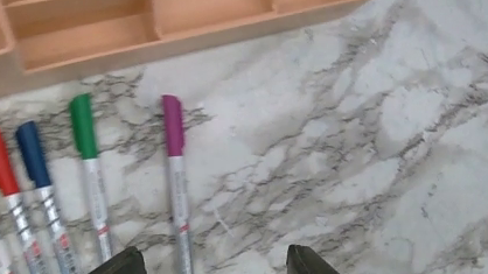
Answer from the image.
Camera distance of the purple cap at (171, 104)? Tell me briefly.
The purple cap at (171, 104) is at a depth of 0.308 meters.
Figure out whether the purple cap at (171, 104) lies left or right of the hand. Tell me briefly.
With respect to the fingers, the purple cap at (171, 104) is located on the left.
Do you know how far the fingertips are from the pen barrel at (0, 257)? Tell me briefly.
The gap from the gripper tips to the pen barrel at (0, 257) is around 0.189 meters.
